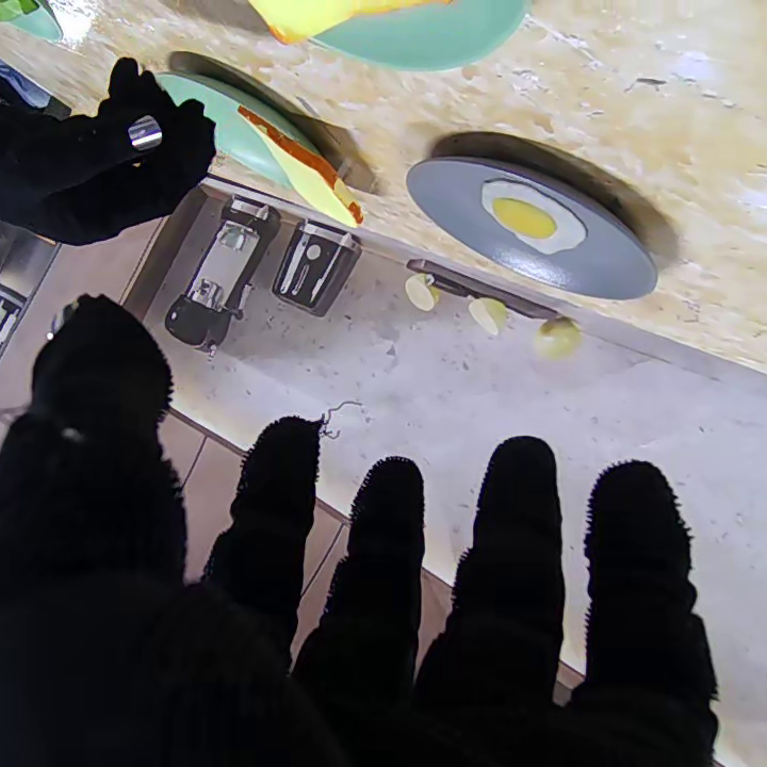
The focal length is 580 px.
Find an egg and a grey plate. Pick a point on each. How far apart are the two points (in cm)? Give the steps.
Egg: at (525, 211), depth ≈ 38.9 cm
Grey plate: at (602, 270), depth ≈ 40.3 cm
Gap across the image ≈ 6.9 cm
Depth gap = 40.3 - 38.9 = 1.4 cm
Straight-line distance = √(gap across the image² + depth gap²) = √(6.9² + 1.4²) = 7.0 cm
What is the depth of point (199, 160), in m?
0.341
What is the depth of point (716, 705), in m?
0.492
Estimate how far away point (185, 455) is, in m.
0.775
